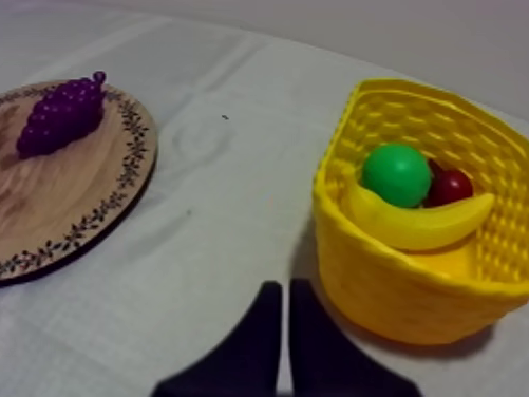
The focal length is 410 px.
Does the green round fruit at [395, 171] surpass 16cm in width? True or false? False
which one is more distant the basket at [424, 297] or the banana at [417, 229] The banana
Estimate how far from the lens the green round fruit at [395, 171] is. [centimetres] 35.3cm
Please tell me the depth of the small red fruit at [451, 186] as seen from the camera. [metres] 0.378m
